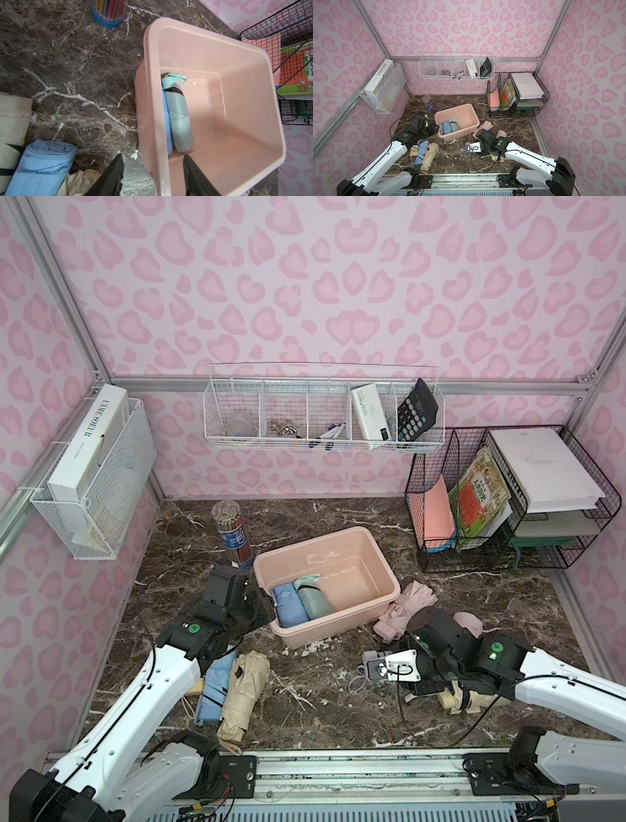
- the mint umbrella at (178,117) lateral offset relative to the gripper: right by 5.3 centimetres
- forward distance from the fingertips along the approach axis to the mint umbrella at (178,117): 12.6 centimetres
